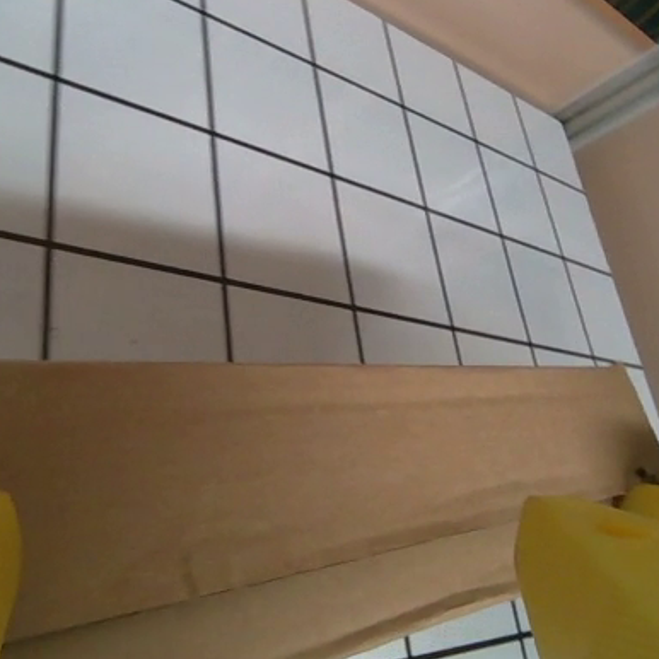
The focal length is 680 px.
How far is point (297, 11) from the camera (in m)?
0.530
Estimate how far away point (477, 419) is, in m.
0.199
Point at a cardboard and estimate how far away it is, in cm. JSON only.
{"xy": [164, 482], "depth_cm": 13.8}
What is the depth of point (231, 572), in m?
0.137
